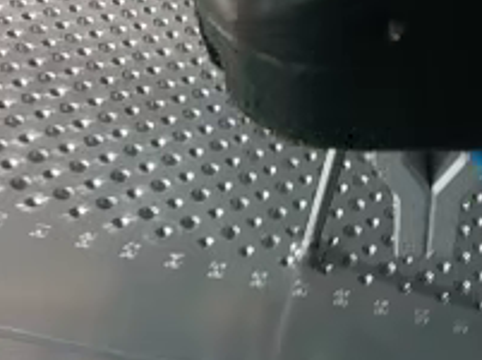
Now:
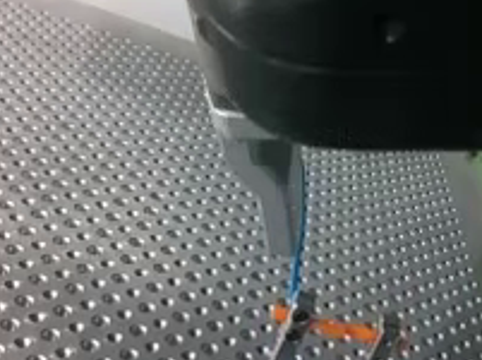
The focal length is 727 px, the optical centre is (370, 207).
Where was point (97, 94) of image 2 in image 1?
out of view
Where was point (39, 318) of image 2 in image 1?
[176, 39]
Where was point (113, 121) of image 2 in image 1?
out of view
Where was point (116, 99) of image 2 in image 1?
out of view
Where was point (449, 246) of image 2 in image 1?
out of view
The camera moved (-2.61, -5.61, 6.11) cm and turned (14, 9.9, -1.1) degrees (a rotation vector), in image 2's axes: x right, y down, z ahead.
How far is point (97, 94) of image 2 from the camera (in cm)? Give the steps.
In image 1: out of view, so can't triangulate
Depth by eye ≈ 61.8 cm
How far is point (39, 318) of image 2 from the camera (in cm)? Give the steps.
In image 1: (176, 39)
Lens distortion: small
Corrected for the turn = (176, 39) rotated by (-14, -9.9, 1.1) degrees = (42, 210)
Disparity in y = 210 - 318 = -108 px
Pixels from centre = 210 - 207 = 3 px
Depth = (focal length * move down - pixels from centre * move ahead) / disparity = (727 * (-5.61) - 3 * 6.11) / (-108) = (-4078.47 - 18.33) / (-108) = -4096.8 / (-108) = 37.9 cm
